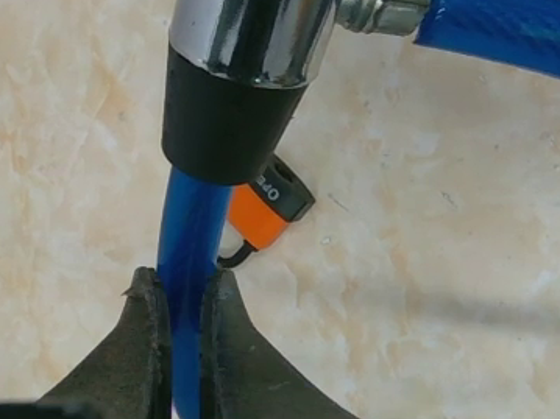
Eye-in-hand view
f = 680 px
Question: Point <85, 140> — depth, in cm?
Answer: 44.3

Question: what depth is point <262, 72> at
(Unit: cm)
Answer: 9.8

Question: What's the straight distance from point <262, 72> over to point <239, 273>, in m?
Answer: 0.309

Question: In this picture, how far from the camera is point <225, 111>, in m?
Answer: 0.103

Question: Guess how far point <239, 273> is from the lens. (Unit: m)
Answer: 0.401

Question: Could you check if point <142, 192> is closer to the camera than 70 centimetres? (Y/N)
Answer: Y.

